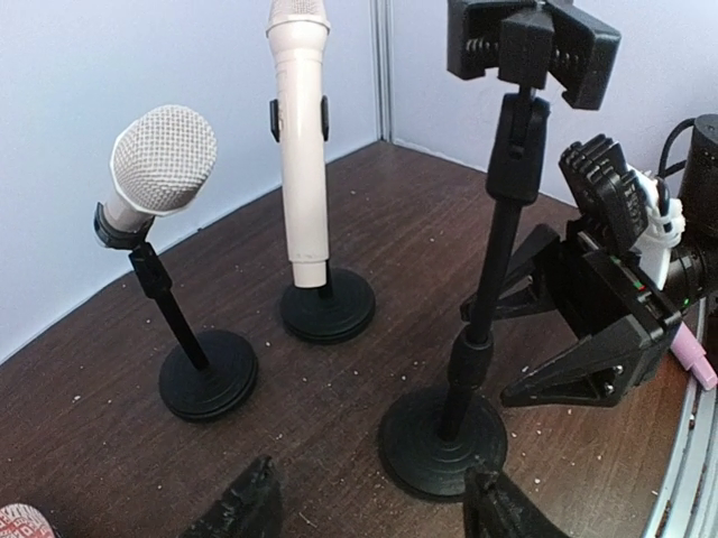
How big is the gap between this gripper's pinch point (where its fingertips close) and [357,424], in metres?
0.24

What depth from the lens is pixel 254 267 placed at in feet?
1.64

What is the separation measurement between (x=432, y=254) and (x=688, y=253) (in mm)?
343

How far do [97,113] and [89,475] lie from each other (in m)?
0.46

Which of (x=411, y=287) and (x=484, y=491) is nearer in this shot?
(x=484, y=491)

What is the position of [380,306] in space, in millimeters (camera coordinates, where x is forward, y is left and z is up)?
(433, -14, -30)

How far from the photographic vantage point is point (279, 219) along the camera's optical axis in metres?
0.59

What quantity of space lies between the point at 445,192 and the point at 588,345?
0.49 meters

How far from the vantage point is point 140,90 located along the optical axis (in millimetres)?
437

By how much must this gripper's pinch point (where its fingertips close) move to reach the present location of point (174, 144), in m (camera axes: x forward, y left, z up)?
(0.044, 0.082, 0.110)

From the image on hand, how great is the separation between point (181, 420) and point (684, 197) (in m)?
0.45

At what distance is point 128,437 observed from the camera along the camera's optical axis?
0.31 m

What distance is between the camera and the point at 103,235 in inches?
8.91

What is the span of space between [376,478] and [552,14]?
1.047 ft

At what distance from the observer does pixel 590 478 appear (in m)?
0.26

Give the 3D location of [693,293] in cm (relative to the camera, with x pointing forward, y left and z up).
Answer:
(17.6, -20.3, -0.8)

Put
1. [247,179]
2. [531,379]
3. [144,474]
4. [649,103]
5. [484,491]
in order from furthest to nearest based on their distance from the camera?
1. [247,179]
2. [649,103]
3. [144,474]
4. [531,379]
5. [484,491]

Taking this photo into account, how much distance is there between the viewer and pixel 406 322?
41.2 centimetres

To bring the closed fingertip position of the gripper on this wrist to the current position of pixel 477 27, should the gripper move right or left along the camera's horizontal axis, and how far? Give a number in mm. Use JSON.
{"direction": "right", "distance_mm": 30}

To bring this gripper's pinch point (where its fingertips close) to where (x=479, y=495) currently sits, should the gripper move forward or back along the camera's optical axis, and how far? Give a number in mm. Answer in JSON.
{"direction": "back", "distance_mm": 17}

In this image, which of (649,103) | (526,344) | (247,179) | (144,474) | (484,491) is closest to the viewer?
(484,491)

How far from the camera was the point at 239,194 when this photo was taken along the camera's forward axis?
64.9cm

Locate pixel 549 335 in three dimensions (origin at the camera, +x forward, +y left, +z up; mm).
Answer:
(384, -200, -61)

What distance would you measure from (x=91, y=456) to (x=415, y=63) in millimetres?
864

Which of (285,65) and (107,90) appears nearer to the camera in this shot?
(285,65)

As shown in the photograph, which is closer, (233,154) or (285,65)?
(285,65)

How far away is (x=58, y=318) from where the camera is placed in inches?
17.69
